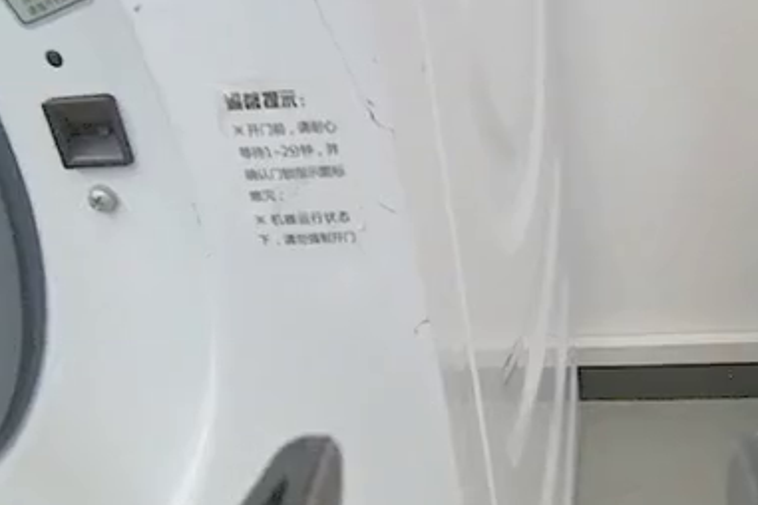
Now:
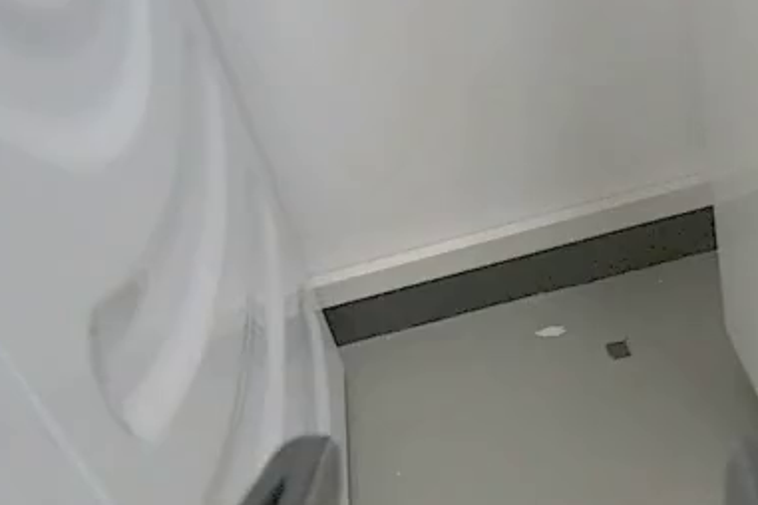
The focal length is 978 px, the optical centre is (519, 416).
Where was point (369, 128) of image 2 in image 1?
[664, 227]
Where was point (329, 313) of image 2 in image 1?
[581, 371]
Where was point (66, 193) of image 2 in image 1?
[503, 273]
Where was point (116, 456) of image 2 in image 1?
[503, 480]
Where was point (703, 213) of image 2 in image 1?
out of view
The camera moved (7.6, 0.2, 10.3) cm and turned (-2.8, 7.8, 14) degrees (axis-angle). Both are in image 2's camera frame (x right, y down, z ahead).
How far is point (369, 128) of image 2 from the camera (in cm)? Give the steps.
Same point in image 1: (664, 227)
Lens distortion: small
Without the rotation = (664, 227) rotated by (2.8, -7.8, -14) degrees = (476, 165)
Parallax in x = 476 - 369 = 107 px
Pixels from centre = 476 - 519 = -43 px
Depth = (focal length * move right - pixels from centre * move ahead) / parallax = (978 * 7.6 - (-43) * 10.3) / 107 = (7432.8 - (-442.9)) / 107 = 7875.7 / 107 = 73.6 cm
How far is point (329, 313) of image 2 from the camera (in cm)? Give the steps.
Same point in image 1: (581, 371)
Lens distortion: small
Without the rotation = (581, 371) rotated by (2.8, -7.8, -14) degrees = (430, 326)
Parallax in x = 430 - 329 = 101 px
Pixels from centre = 430 - 519 = -89 px
Depth = (focal length * move right - pixels from centre * move ahead) / parallax = (978 * 7.6 - (-89) * 10.3) / 101 = (7432.8 - (-916.7)) / 101 = 8349.5 / 101 = 82.7 cm
